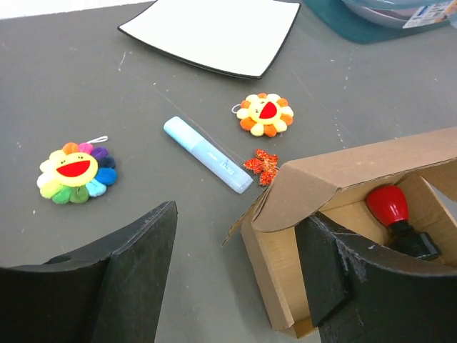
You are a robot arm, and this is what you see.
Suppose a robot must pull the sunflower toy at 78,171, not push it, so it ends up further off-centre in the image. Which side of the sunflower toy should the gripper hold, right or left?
left
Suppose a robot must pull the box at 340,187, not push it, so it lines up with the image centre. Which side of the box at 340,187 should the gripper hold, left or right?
left
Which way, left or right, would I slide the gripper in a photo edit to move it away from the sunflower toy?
right
